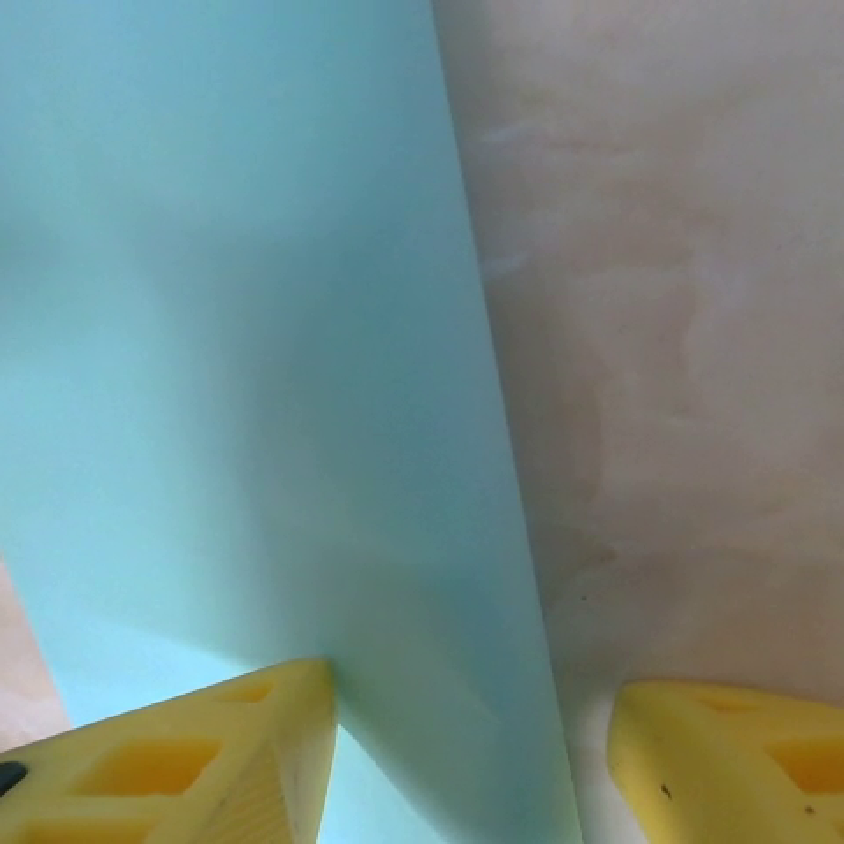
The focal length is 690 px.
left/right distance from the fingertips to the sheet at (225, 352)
Left by 3.0 cm
